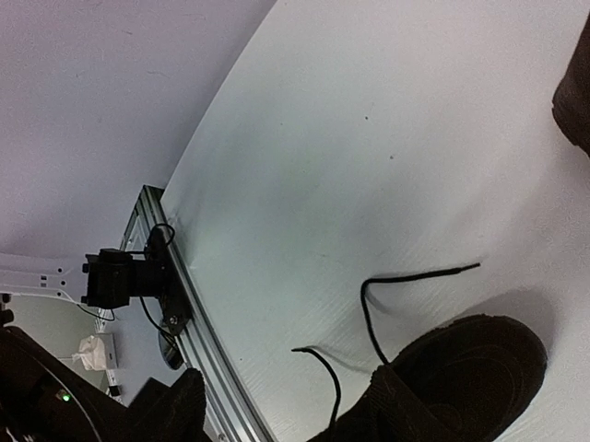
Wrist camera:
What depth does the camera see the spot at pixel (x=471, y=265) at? 220 mm
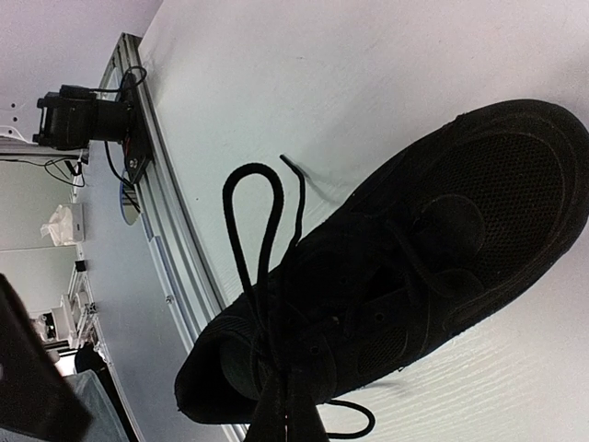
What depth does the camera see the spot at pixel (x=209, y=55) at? 324 mm
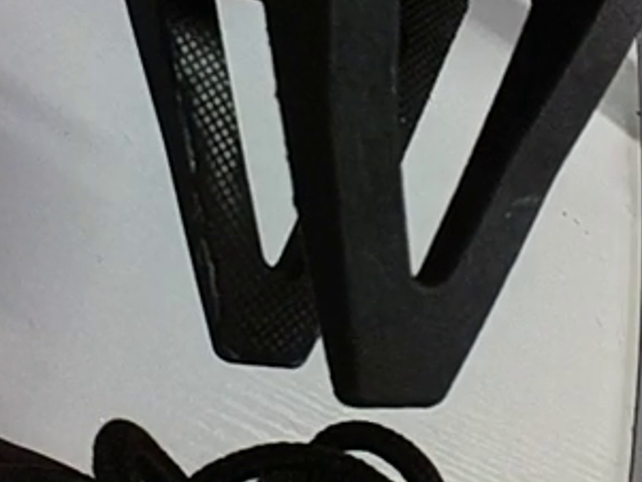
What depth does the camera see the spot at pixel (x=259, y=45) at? 300 mm
